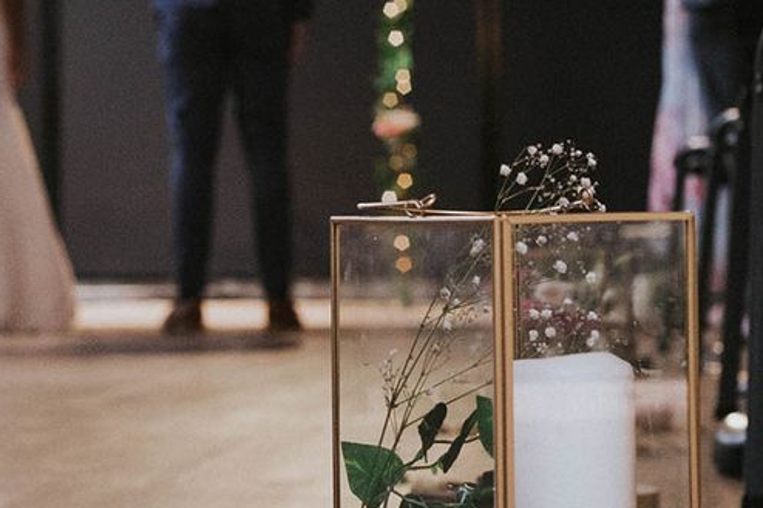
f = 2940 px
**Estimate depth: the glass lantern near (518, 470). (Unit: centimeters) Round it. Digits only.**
176

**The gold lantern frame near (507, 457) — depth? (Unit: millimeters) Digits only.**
1717

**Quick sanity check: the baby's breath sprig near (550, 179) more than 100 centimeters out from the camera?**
yes

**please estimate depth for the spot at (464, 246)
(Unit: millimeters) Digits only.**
1722

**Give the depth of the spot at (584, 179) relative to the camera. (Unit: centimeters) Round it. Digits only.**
174

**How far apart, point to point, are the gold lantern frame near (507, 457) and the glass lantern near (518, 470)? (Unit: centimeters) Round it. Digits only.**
4

